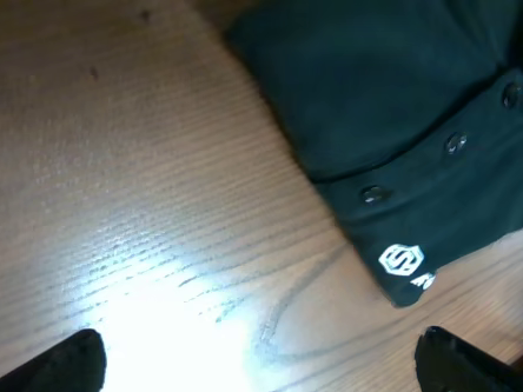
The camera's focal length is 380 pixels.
Where does the fabric at (454, 101) sit, left or right, with respect to the gripper?
right
Determine if the end effector, advanced 0.4m along its pointing direction, would still be short of the fabric at (454, 101).
no
I'd like to know the vertical offset, gripper frame, from my fingers' line to the fabric at (454, 101). [meters] Roughly is fine.
0.03m up
